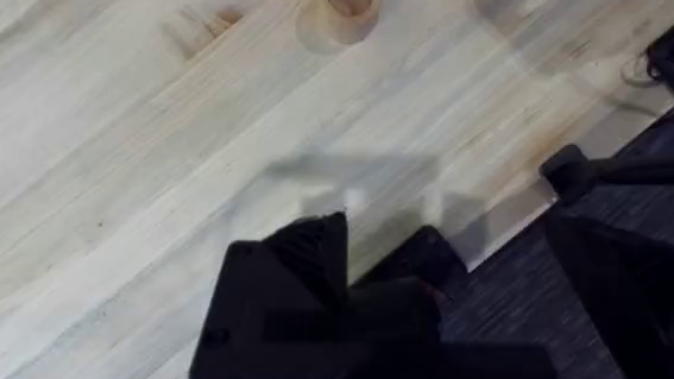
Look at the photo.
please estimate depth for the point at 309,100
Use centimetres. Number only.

45.2

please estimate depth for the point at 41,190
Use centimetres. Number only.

44.7

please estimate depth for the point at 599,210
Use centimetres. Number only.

121.0

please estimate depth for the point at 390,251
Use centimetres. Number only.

45.7

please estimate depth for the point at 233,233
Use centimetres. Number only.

45.3

